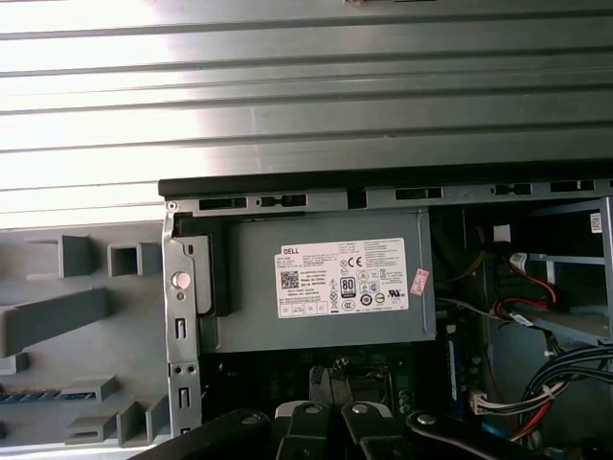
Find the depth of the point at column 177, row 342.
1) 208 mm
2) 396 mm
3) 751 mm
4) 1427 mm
1
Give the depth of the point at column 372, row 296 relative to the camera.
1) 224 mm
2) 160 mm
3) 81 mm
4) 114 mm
1
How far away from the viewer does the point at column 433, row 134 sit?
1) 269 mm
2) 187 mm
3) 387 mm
3
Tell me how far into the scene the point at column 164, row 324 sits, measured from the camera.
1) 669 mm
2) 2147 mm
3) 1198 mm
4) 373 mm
4
